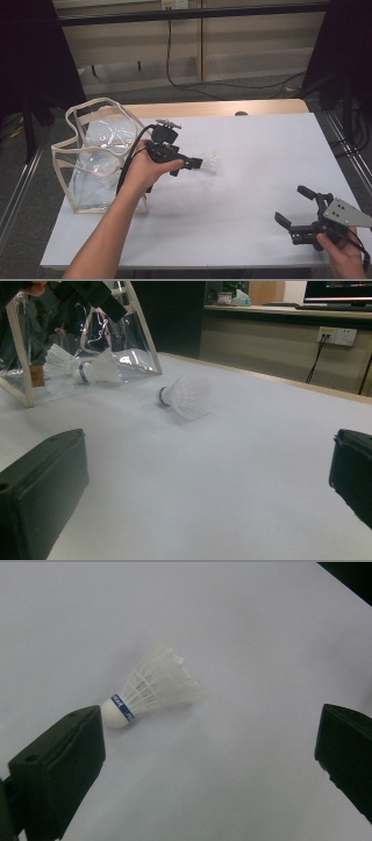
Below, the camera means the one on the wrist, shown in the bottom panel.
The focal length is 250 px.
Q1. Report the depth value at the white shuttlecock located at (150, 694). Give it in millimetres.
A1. 202 mm

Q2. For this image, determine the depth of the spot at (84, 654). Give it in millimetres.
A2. 239 mm

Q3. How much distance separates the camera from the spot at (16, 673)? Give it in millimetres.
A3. 214 mm

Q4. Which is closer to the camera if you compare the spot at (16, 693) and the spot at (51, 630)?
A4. the spot at (16, 693)

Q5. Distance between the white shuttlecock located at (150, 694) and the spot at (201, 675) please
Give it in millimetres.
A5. 80 mm

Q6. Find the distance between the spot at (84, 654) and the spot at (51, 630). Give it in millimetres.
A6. 40 mm

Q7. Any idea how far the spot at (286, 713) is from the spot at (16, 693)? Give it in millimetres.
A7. 260 mm

